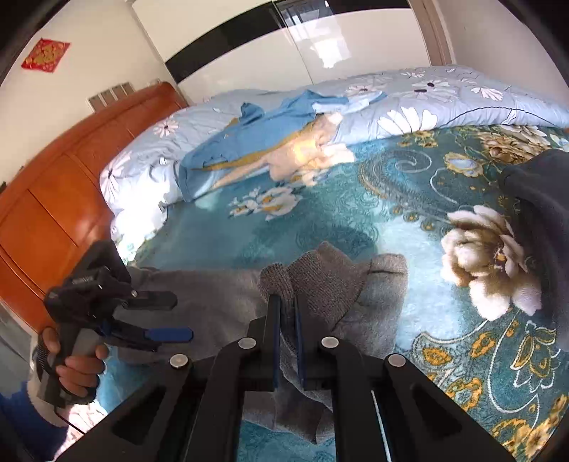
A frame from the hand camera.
distance from camera to the point at [282, 281] ... 131 millimetres.
the light floral quilt seen at [444, 99] distance from the point at [356, 422] ... 624 millimetres.
sensor-to-flat grey fabric seen at [213, 291] distance ... 293 millimetres.
sensor-to-point at [255, 310] distance ... 244 millimetres.
depth at the blue garment seen at [256, 138] ... 504 millimetres.
Euclidean distance the point at [282, 281] to the flat grey fabric seen at [213, 291] ... 195 millimetres.
